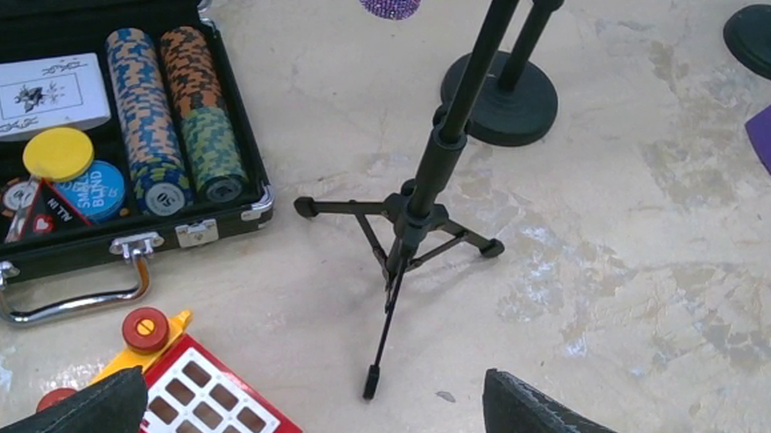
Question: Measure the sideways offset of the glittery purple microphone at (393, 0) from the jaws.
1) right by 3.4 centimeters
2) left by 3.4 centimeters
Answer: 1) right by 3.4 centimeters

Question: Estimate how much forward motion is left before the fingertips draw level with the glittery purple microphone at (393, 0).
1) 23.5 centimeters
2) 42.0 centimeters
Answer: 1) 23.5 centimeters

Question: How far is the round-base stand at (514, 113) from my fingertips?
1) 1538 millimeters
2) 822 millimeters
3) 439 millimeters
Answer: 3) 439 millimeters

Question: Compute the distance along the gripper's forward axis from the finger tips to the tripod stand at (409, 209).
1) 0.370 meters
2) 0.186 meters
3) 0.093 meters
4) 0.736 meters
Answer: 2) 0.186 meters

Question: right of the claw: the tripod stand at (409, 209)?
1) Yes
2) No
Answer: 1) Yes

